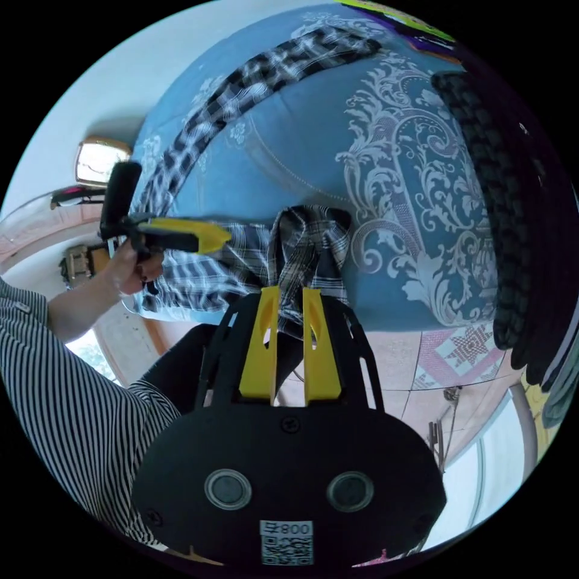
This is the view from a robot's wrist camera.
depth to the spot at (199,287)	34.7 cm.
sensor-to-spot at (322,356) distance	7.3 cm.
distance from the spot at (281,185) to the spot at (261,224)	6.1 cm.
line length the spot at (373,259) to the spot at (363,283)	3.1 cm.
